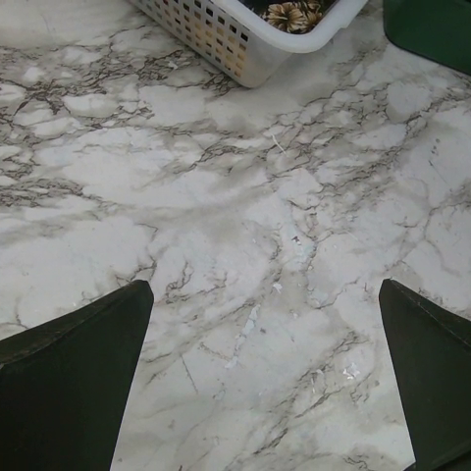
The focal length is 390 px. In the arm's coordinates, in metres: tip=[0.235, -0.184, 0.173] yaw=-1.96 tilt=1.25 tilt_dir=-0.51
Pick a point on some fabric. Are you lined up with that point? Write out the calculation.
Fabric: at (295, 17)
Spot straight below the gripper: (202, 335)
Offset right in the image ≈ 0.036 m
Offset up in the image ≈ 0.218 m
Image right, in the arm's axes = (cos(yaw), sin(yaw)) = (cos(-1.96), sin(-1.96)) = (-0.379, -0.925)
Image up, in the arm's axes = (-sin(yaw), cos(yaw)) = (0.925, -0.379)
Move = offset right × image right + offset up × image up = 0.036 × (-0.379, -0.925) + 0.218 × (0.925, -0.379) = (0.188, -0.116) m
Target = tip + move = (0.235, -0.184) + (0.188, -0.116) = (0.423, -0.300) m
Length of the move = √(0.188² + (-0.116)²) = 0.221 m
Lined up (within 0.02 m)? 0.221 ≥ 0.02, so no
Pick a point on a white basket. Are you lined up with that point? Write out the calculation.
White basket: at (222, 29)
Spot straight below the gripper: (202, 335)
Offset right in the image ≈ -0.012 m (as if seen from straight overhead; perspective puts the point's pixel right of the landing spot)
Offset up in the image ≈ 0.224 m
Image right, in the arm's axes = (cos(yaw), sin(yaw)) = (cos(-1.96), sin(-1.96)) = (-0.379, -0.925)
Image up, in the arm's axes = (-sin(yaw), cos(yaw)) = (0.925, -0.379)
Move = offset right × image right + offset up × image up = -0.012 × (-0.379, -0.925) + 0.224 × (0.925, -0.379) = (0.212, -0.074) m
Target = tip + move = (0.235, -0.184) + (0.212, -0.074) = (0.447, -0.258) m
Length of the move = √(0.212² + (-0.074)²) = 0.225 m
Lined up (within 0.02 m)? 0.225 ≥ 0.02, so no
